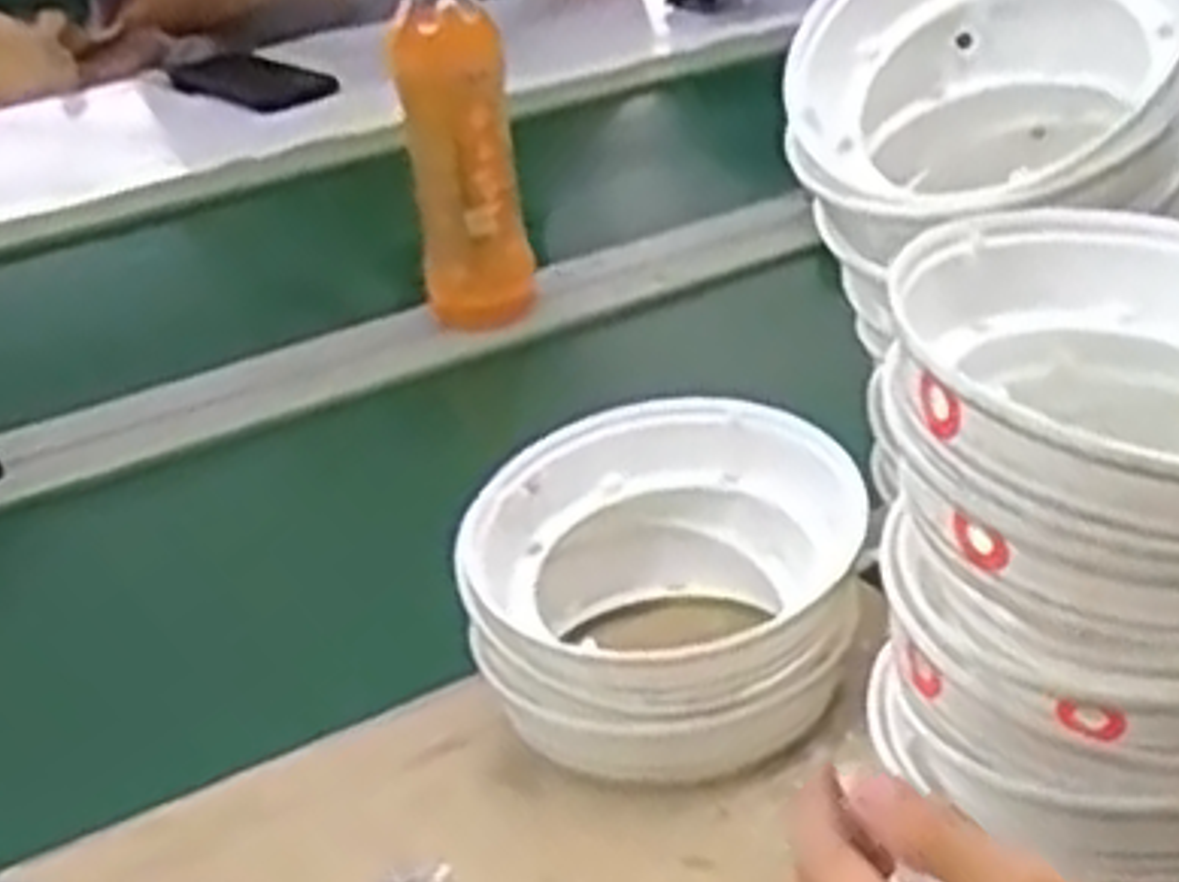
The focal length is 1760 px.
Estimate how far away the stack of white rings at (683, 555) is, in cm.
71.5
